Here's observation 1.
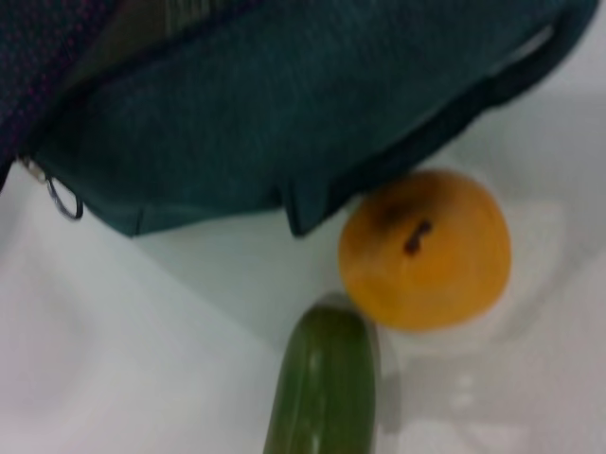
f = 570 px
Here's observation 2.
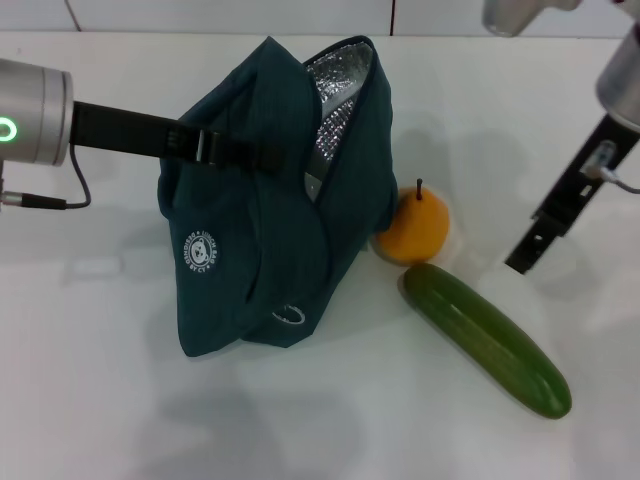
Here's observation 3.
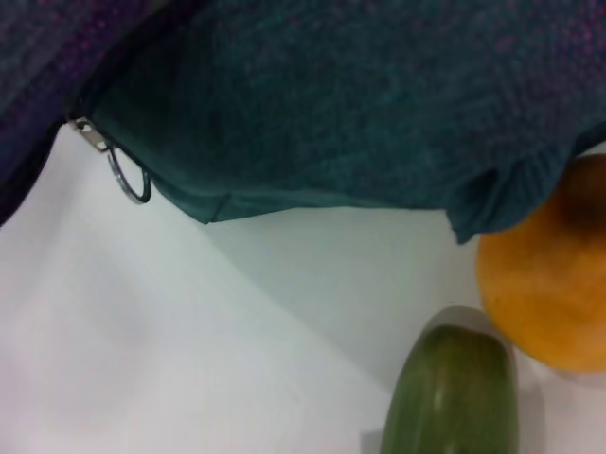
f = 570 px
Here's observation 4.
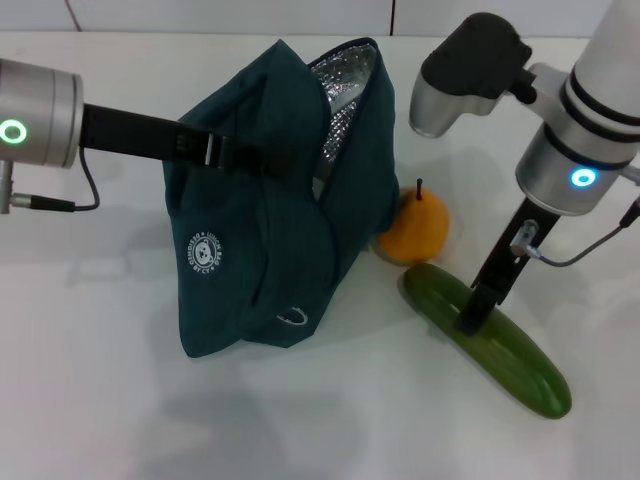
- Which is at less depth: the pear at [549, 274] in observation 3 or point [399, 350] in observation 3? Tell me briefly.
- Looks like the pear at [549, 274] in observation 3.
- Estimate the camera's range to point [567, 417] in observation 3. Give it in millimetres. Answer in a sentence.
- It's roughly 231 mm from the lens.
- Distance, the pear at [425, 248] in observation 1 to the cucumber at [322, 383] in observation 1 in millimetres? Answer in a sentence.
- I'd say 74 mm.
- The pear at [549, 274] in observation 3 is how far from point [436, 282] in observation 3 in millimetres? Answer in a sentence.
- My estimate is 78 mm.
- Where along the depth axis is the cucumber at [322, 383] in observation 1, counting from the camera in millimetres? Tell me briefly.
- Depth: 249 mm.
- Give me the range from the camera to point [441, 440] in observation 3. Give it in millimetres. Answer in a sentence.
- That's 180 mm.
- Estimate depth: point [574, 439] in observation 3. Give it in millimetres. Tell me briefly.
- 229 mm or so.
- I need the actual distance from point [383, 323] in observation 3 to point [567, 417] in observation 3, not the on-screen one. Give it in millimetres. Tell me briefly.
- approx 81 mm
